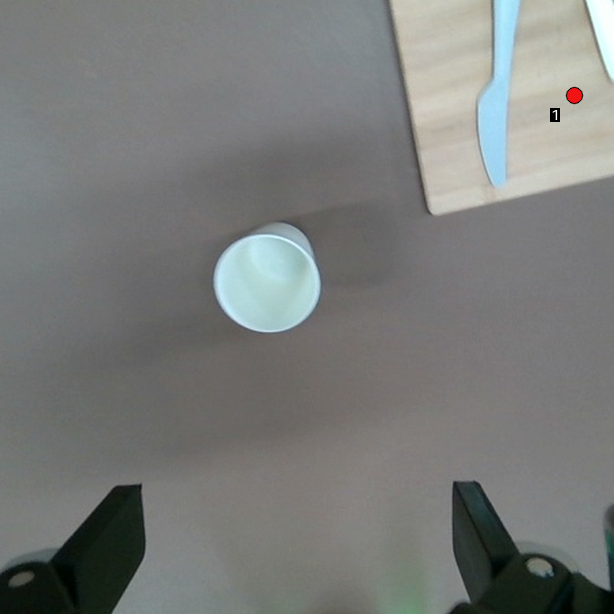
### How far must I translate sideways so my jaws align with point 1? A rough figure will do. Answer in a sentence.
The left/right gap between the gripper fingers and point 1 measures 8 inches right.

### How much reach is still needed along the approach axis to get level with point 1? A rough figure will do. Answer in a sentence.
Along the gripper's pointing direction, point 1 lies ahead of the fingertips by 10 inches.

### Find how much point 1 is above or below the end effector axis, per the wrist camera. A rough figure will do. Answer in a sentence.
Viewed through the wrist-mounted camera, point 1 is displaced vertically from the gripper's boresight by 7 inches up.

